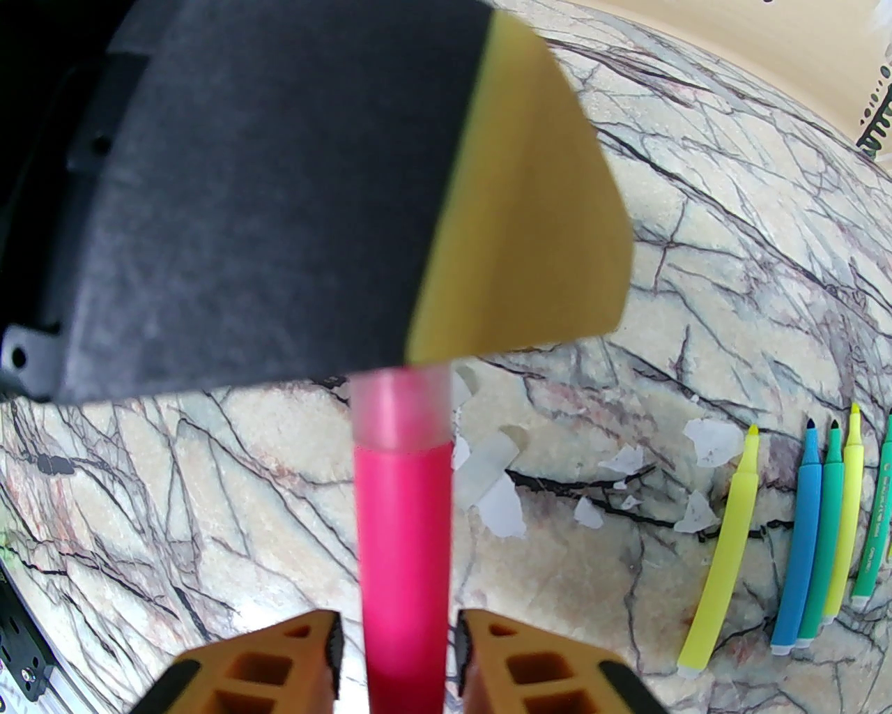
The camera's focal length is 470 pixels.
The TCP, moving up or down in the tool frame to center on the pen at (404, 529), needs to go 3 cm up.
